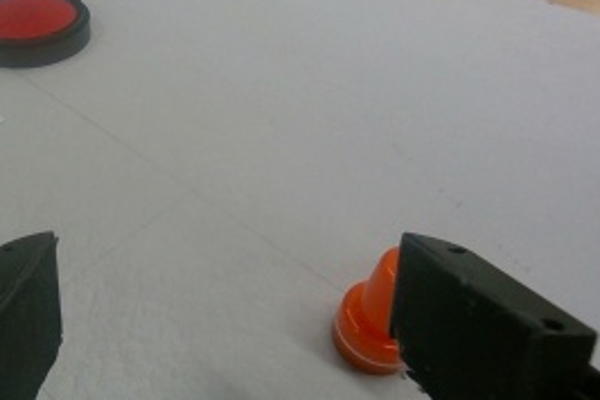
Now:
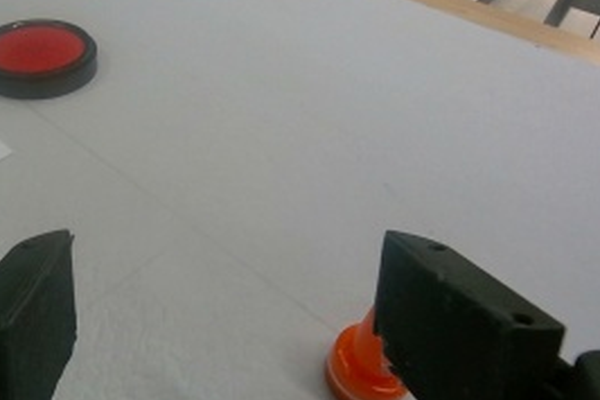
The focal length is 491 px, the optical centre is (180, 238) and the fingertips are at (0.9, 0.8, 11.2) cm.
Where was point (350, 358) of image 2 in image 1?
[358, 316]
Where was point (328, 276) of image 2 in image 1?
[333, 237]
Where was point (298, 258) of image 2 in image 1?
[302, 219]
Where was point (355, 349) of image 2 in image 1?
[363, 307]
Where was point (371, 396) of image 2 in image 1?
[380, 355]
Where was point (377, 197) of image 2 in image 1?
[384, 157]
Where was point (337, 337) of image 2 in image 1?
[343, 296]
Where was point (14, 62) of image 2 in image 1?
[4, 29]
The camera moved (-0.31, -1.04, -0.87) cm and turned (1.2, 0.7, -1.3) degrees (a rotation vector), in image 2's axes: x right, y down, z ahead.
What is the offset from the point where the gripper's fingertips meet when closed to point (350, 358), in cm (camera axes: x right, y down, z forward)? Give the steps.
Match in image 1: (358, 316)
Lens distortion: small
Corrected for the turn = (358, 316) rotated by (-1.2, -0.7, 1.3) degrees = (350, 330)
Parallax in y = 330 - 358 = -28 px
Pixels from centre = 330 - 238 = 92 px
Depth = (focal length · move down - pixels from centre · move ahead) / parallax = (491 · (-1.04) - 92 · (-0.87)) / (-28) = (-510.64 - (-80.04)) / (-28) = -430.6 / (-28) = 15.4 cm
Right of the camera = (x - centre x) · depth / focal length = (350 - 180) · 15.4 / 491 = 5.3 cm
Down from the camera = (y - centre y) · depth / focal length = (358 - 238) · 15.4 / 491 = 3.8 cm
Offset = (right, down, depth) - fingertips = (5.3, 3.8, 15.4) - (0.9, 0.8, 11.2) = (4.4, 3.0, 4.2) cm
Is that point where the fingertips would close? no
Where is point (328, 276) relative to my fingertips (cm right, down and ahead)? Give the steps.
Match in image 1: (333, 237)
Lens distortion: small
Corrected for the turn = (333, 237) rotated by (-1.2, -0.7, 1.3) degrees = (326, 251)
Parallax in y = 251 - 276 = -25 px
Pixels from centre = 251 - 238 = 13 px
Depth = (focal length · move down - pixels from centre · move ahead) / parallax = (491 · (-1.04) - 13 · (-0.87)) / (-25) = (-510.64 - (-11.31)) / (-25) = -499.33 / (-25) = 20.0 cm
Right of the camera = (x - centre x) · depth / focal length = (328 - 180) · 20.0 / 491 = 6.0 cm
Down from the camera = (y - centre y) · depth / focal length = (276 - 238) · 20.0 / 491 = 1.5 cm
Offset = (right, down, depth) - fingertips = (6.0, 1.5, 20.0) - (0.9, 0.8, 11.2) = (5.1, 0.7, 8.8) cm
Is that point where the fingertips would close? no
